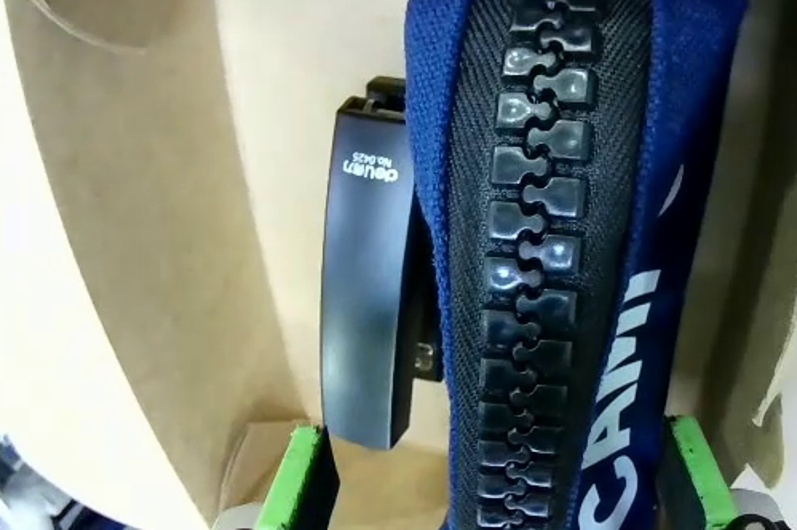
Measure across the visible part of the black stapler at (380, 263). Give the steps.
Actual size: about 12.2 cm
Endpoints: (380, 77), (380, 449)
Apparent size = 449 - 77 = 372 px
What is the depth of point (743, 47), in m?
0.133
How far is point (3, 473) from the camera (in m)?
1.623
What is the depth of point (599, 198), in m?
0.079
